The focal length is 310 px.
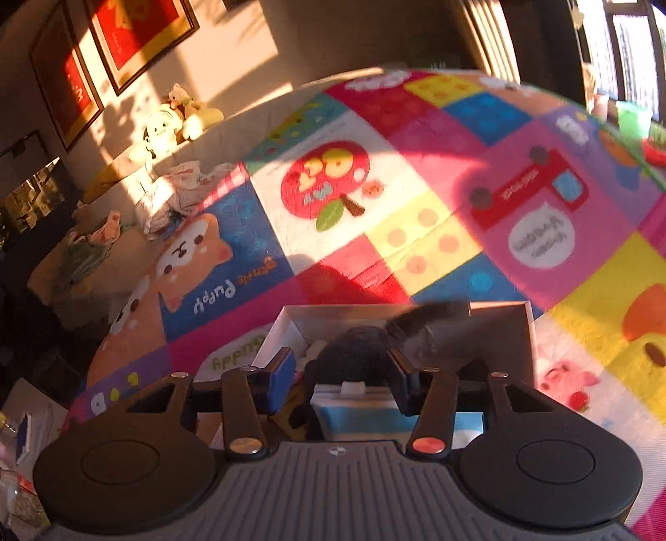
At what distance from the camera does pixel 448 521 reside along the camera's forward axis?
3.6 cm

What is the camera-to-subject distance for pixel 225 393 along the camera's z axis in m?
0.08

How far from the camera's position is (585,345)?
0.20 metres

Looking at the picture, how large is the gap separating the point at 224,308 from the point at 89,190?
6.509 ft

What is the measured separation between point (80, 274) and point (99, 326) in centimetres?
29.6

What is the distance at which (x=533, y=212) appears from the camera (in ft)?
0.97

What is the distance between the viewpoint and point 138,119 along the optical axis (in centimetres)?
134.1

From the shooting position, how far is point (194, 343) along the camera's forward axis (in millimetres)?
349

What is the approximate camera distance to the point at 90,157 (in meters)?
1.57

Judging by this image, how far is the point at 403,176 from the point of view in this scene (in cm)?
36.0

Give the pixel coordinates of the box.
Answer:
(529, 333)

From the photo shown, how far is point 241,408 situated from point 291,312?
0.16 m

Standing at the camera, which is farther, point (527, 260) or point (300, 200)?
point (300, 200)

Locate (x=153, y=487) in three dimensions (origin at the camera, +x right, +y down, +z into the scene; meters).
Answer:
(-0.032, 0.036, 0.038)

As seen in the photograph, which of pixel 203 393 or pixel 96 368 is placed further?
pixel 96 368

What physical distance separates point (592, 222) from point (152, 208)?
50.90 inches

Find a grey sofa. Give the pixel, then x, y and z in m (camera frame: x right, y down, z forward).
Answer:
(125,233), at (-1.142, -0.257, 1.379)

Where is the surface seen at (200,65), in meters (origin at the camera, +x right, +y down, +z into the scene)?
(-0.645, -1.016, 1.102)

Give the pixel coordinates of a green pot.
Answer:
(633,118)

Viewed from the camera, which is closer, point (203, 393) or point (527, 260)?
point (203, 393)
